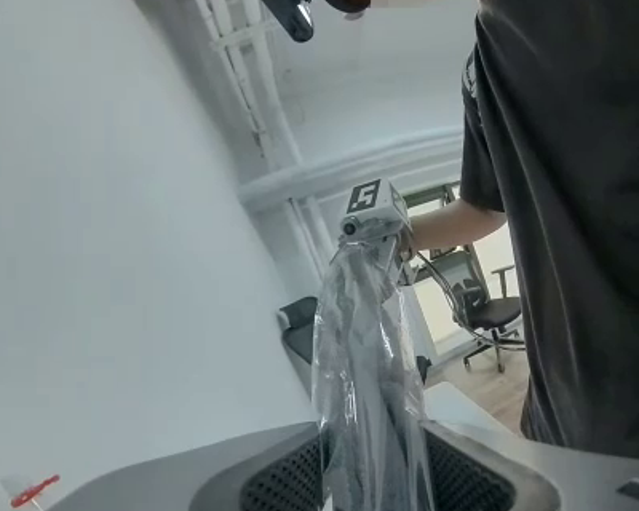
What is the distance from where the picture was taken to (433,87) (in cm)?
222.5

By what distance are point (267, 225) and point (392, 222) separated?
82.54 inches

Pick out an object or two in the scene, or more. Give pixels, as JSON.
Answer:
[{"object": "bagged shoe", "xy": [374, 376]}]

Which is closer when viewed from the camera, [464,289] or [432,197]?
[464,289]

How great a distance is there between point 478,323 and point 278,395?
1618 mm

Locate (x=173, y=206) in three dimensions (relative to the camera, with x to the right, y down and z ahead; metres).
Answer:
(-0.520, -0.184, 0.842)

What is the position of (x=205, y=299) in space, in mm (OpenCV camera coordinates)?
(-393, 138, 806)

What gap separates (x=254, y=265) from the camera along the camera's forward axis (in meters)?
1.641

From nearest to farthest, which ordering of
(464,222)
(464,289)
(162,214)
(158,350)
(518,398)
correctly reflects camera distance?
1. (464,222)
2. (158,350)
3. (162,214)
4. (518,398)
5. (464,289)

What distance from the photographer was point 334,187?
2.202 metres

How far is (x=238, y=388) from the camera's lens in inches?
28.15

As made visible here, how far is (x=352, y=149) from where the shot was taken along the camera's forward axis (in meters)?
1.908

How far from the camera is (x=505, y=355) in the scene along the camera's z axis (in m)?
1.595

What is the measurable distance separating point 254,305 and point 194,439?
2.914 feet

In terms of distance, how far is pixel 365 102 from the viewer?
2269 mm

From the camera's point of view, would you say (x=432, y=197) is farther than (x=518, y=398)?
Yes

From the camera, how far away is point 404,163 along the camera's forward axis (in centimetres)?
206.0

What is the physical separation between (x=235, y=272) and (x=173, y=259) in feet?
1.699
